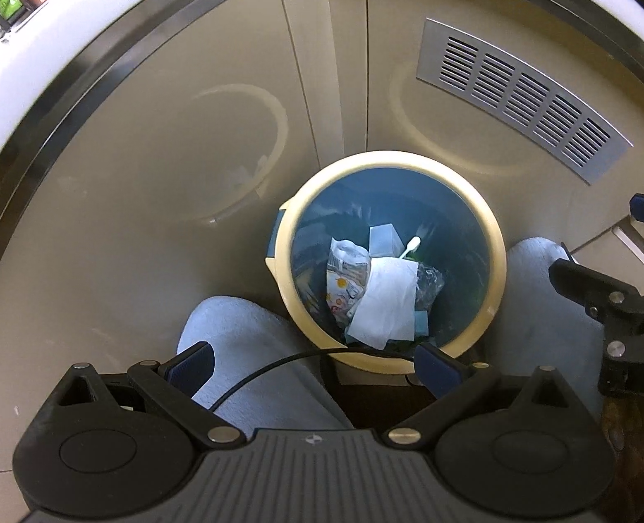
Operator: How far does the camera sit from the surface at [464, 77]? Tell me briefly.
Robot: 24.7 cm.
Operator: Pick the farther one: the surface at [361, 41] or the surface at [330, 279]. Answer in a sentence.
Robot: The surface at [330, 279], it's more distant.
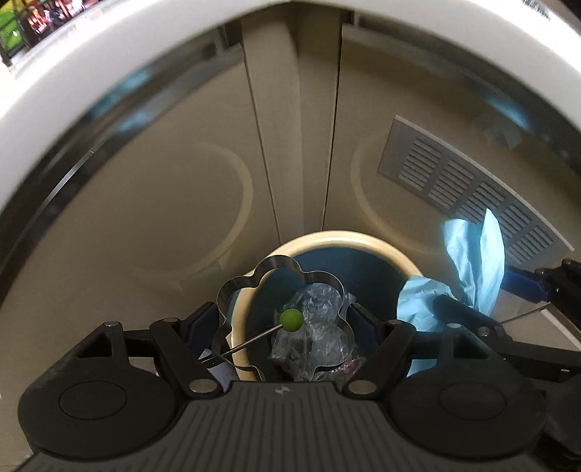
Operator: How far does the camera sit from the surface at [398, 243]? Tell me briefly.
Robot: 37.7 cm.
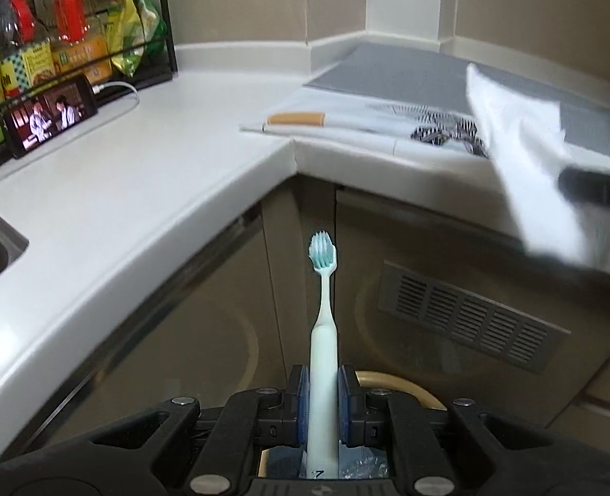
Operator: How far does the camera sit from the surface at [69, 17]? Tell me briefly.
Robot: 45.2 cm.
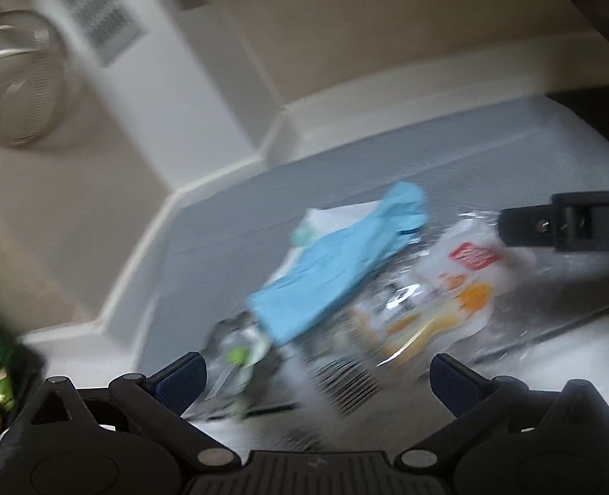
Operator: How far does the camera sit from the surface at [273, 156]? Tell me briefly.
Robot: 48.1 cm.
